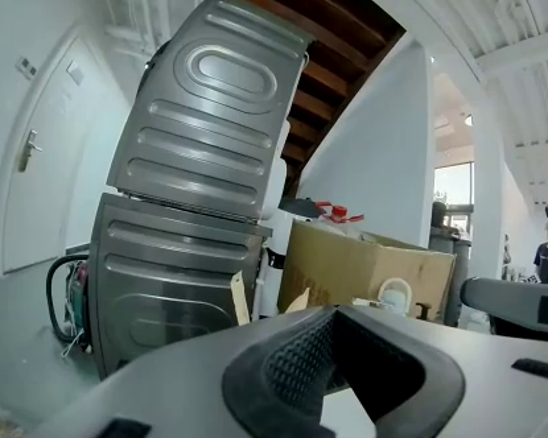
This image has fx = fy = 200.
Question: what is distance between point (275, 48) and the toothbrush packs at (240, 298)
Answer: 85.2 centimeters

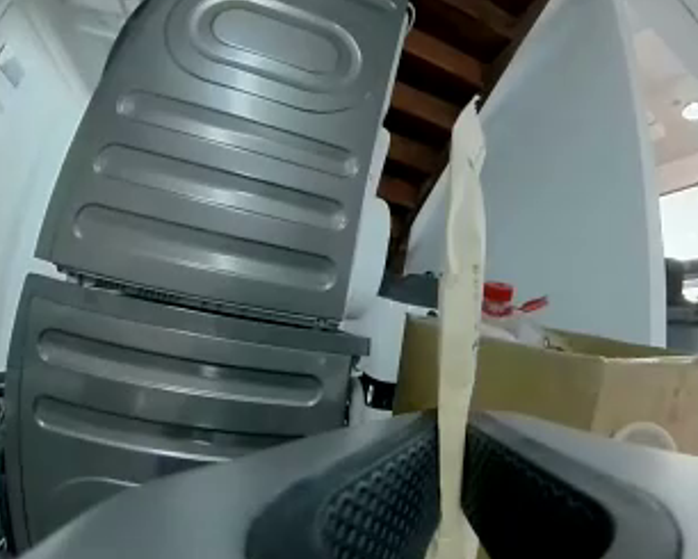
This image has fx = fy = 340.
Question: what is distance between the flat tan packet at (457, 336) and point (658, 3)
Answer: 193.9 centimeters

